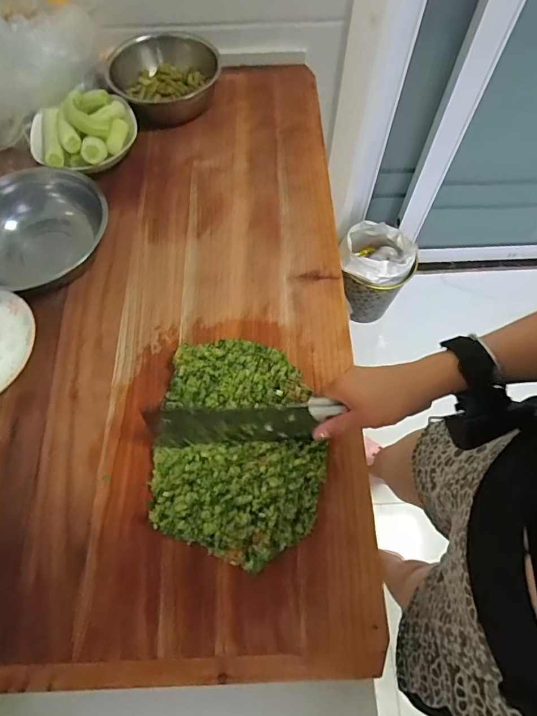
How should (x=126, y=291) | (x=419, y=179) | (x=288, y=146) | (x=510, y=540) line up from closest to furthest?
(x=510, y=540) → (x=126, y=291) → (x=288, y=146) → (x=419, y=179)

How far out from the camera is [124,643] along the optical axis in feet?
1.489

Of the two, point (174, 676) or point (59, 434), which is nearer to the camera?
point (174, 676)

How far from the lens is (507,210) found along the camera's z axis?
138.8 centimetres

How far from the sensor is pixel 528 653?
0.335 metres

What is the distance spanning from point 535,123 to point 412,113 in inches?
15.38

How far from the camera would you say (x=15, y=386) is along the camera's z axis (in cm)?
55.8

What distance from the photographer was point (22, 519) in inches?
19.77

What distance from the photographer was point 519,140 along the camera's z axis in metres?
1.175

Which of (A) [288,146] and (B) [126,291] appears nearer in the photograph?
(B) [126,291]

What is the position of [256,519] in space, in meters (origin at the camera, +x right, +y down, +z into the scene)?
(-0.014, 0.178, 0.484)

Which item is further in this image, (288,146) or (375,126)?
(375,126)

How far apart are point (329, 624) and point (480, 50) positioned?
131.7cm

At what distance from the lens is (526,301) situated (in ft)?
5.151

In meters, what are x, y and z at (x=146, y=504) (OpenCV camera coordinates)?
(-0.142, 0.169, 0.504)

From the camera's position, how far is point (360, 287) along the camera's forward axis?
1298 mm

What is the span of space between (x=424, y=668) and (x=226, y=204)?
0.672 m

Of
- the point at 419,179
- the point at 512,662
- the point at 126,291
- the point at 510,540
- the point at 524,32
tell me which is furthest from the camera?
the point at 419,179

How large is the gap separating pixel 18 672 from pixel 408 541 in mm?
1055

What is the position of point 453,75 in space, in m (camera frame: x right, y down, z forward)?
(0.546, -0.838, 1.215)

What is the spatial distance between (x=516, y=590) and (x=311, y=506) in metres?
0.206

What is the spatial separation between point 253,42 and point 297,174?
34.2 cm

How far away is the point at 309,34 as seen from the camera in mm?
794
